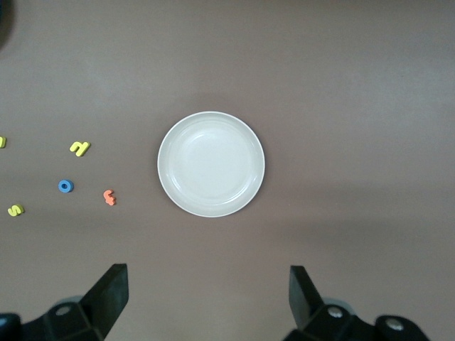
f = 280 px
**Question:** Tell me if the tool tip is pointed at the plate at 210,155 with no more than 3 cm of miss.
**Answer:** Nope

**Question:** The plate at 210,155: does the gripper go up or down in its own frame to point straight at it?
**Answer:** Up.

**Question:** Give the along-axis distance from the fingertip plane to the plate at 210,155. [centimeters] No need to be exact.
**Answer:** 37 cm.

